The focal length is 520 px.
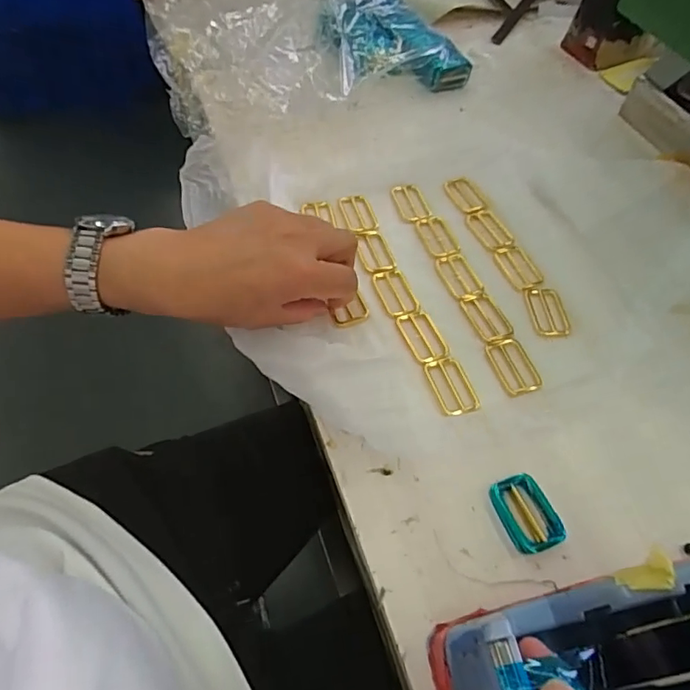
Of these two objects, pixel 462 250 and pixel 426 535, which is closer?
pixel 426 535

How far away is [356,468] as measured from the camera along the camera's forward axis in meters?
0.378

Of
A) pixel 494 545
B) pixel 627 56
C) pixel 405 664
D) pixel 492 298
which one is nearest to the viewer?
pixel 405 664

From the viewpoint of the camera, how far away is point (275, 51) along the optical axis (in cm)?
56.4

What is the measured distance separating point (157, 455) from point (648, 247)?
0.506 metres

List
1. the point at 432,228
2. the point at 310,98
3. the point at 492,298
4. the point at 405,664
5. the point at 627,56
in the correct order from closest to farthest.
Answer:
the point at 405,664, the point at 492,298, the point at 432,228, the point at 310,98, the point at 627,56

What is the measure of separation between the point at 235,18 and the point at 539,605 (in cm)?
60.0

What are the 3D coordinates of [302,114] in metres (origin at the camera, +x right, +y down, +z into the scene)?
(-0.047, -0.257, 0.584)

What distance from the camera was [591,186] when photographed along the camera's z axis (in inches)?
19.41

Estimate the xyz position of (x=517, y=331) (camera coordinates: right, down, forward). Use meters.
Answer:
(0.148, -0.012, 0.446)

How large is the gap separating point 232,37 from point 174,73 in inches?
5.83

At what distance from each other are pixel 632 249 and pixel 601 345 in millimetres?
116

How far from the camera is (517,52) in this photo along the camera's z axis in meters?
0.702

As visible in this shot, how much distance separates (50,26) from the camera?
1.700 meters

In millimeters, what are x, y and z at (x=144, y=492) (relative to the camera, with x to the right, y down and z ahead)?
(-178, 131, 464)

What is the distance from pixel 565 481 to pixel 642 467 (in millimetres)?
62

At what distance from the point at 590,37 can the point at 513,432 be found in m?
0.560

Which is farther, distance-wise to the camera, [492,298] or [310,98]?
[310,98]

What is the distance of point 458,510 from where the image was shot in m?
0.362

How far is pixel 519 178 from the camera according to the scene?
1.698 ft

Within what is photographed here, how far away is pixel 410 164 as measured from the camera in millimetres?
540

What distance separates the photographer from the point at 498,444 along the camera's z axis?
38.3 centimetres

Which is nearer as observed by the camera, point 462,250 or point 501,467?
point 501,467
